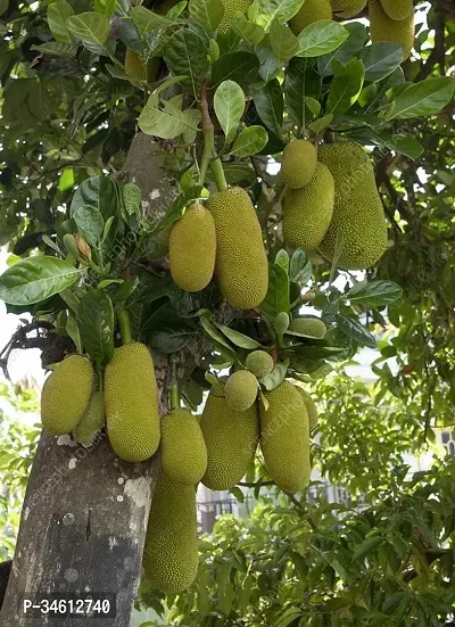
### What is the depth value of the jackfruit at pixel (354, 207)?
2.56 m.

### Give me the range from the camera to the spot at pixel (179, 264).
2.22 m.

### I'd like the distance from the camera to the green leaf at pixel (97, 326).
2.25 m.

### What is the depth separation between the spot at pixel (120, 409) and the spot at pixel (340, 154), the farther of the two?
0.35 m.

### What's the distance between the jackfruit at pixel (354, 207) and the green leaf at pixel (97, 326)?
0.66 m.

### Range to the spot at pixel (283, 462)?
2.39 m.

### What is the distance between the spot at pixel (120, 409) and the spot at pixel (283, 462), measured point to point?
0.38 m.

